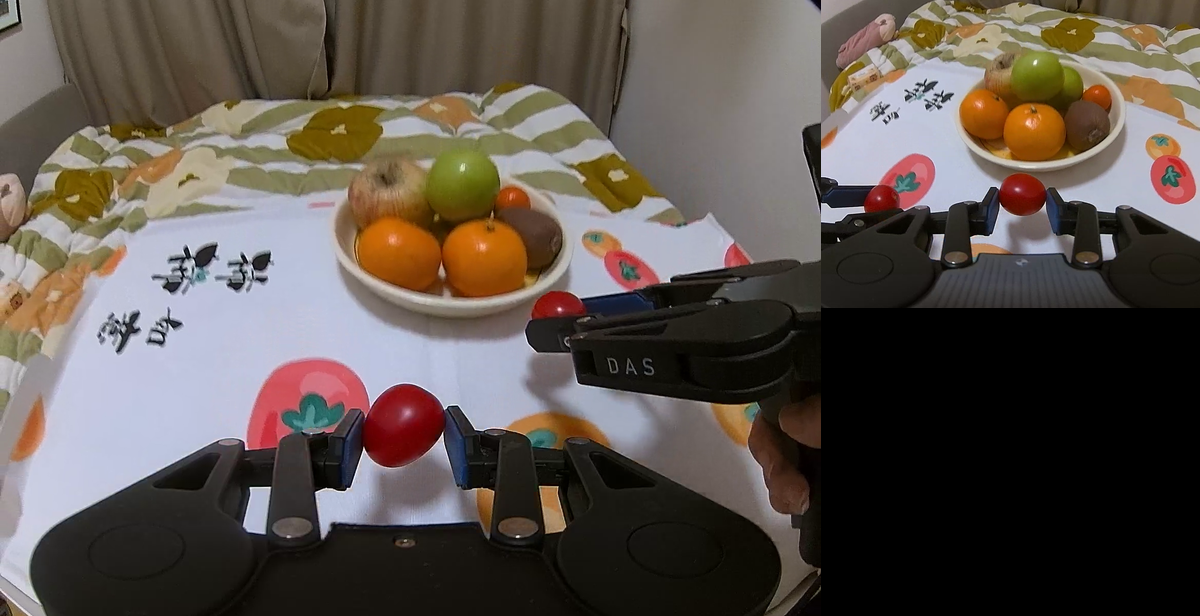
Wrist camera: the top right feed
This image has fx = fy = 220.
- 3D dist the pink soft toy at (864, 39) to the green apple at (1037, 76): 46.7 inches
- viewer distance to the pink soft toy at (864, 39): 35.1 inches
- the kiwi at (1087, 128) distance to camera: 7.9 inches
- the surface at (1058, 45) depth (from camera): 31.3 inches
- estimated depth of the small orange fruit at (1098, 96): 9.4 inches
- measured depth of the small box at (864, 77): 31.9 inches
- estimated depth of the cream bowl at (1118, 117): 8.6 inches
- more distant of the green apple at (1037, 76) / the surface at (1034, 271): the green apple at (1037, 76)
